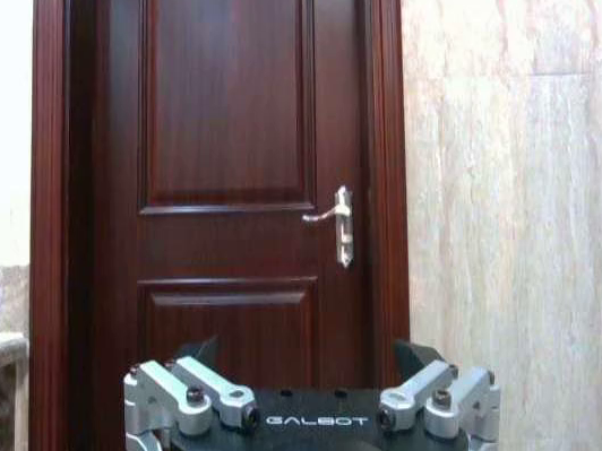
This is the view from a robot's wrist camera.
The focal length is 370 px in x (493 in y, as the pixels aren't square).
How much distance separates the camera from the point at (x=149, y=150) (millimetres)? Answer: 929 millimetres.
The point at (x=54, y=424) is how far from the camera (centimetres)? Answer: Depth: 79 centimetres.
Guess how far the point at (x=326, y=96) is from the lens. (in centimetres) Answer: The depth is 94 centimetres.
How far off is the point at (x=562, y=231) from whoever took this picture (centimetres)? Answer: Roughly 84 centimetres.
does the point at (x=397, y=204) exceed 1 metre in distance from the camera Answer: No
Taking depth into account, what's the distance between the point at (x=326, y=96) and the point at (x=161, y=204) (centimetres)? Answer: approx 47 centimetres
